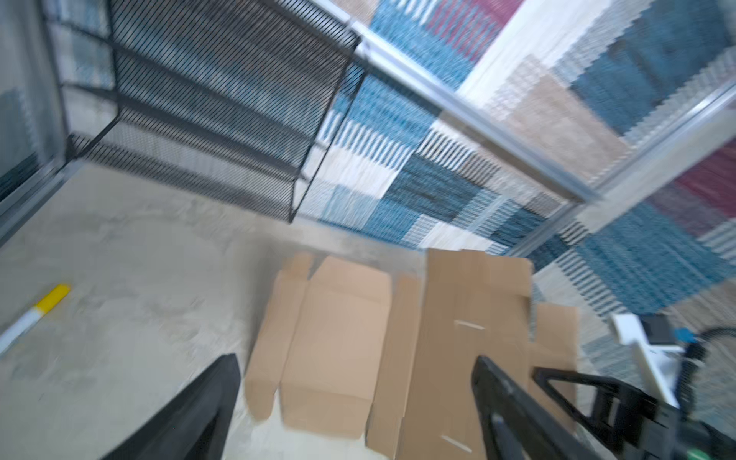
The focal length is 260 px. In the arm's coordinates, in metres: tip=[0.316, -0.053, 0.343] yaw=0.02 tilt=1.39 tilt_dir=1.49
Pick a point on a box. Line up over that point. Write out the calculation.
Box: at (364, 379)
Going straight down, the gripper lands: below the image
Gap right in the image: about 0.149 m
Gap up in the image: about 0.117 m
Image right, in the arm's axes = (cos(yaw), sin(yaw)) = (cos(0.02), sin(0.02)) = (1.000, 0.020)
Image up, in the arm's axes = (-sin(yaw), cos(yaw)) = (-0.020, 1.000)
Move = gap right * image right + gap up * image up = 0.149 * (1.000, 0.020) + 0.117 * (-0.020, 1.000) = (0.147, 0.120) m
New position = tip + move = (0.316, -0.053) + (0.147, 0.120) = (0.463, 0.067) m
Length of the move = sqrt(0.147^2 + 0.120^2) = 0.190 m
Lined up already (within 0.02 m)? 0.190 >= 0.02, so no
